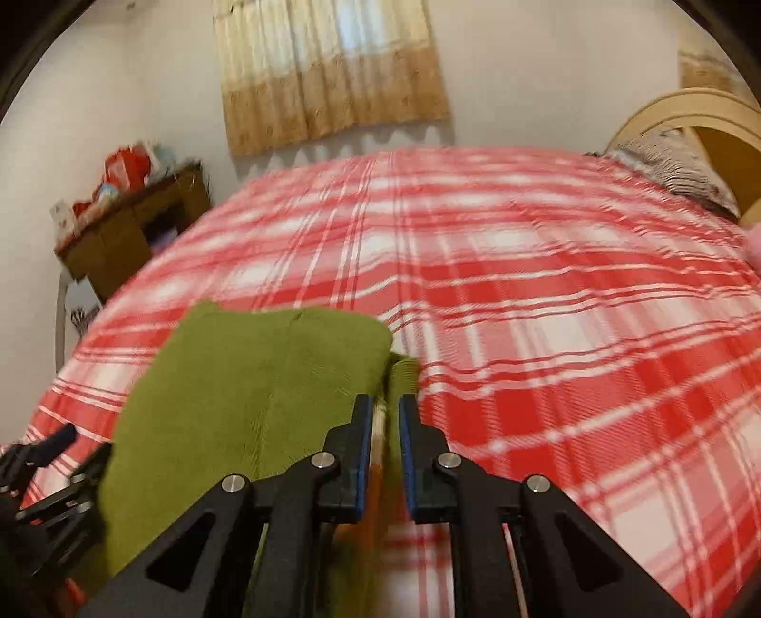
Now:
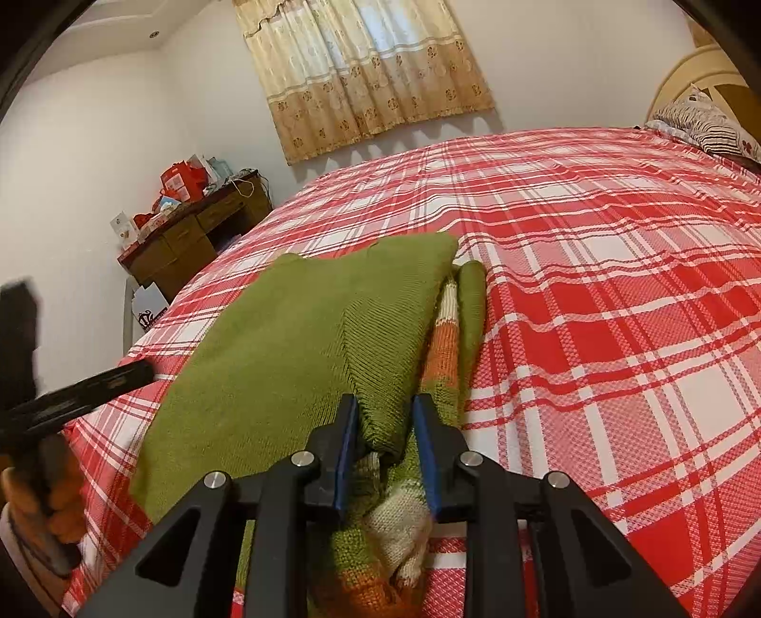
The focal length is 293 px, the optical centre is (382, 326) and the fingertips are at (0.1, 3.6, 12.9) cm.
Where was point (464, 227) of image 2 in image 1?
[400, 292]
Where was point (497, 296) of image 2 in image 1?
[429, 413]
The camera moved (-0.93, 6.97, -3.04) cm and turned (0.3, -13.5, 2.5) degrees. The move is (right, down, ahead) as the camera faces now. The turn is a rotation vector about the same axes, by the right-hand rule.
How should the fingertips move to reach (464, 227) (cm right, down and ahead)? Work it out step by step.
In image 1: (400, 292)
Lens distortion: too large to triangulate
Estimated depth ≈ 28.5 cm
Right of the camera ≈ 8.5 cm
Down from the camera ≈ -10.3 cm
Offset = (right, down, depth) − fingertips = (8.5, -10.3, 28.5) − (0.1, 3.6, 12.9) = (8.4, -13.9, 15.6) cm
Between the fingers? no
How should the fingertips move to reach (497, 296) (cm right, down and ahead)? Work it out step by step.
In image 1: (429, 413)
Lens distortion: small
Without the rotation = (429, 413) rotated by (-0.3, 13.5, -2.5) degrees = (508, 417)
Parallax in y = 417 − 296 = 121 px
Pixels from centre = 417 − 326 = 91 px
Depth = (focal length × move down − pixels from centre × move ahead) ÷ parallax = (293 × 6.97 − 91 × (-3.04)) ÷ 121 = (2042.21 − (-276.64)) ÷ 121 = 2318.85 ÷ 121 = 19.2 cm
Right of the camera ≈ 8.0 cm
Down from the camera ≈ -2.1 cm
Offset = (right, down, depth) − fingertips = (8.0, -2.1, 19.2) − (0.1, 3.6, 12.9) = (7.9, -5.7, 6.3) cm
Between the fingers? no
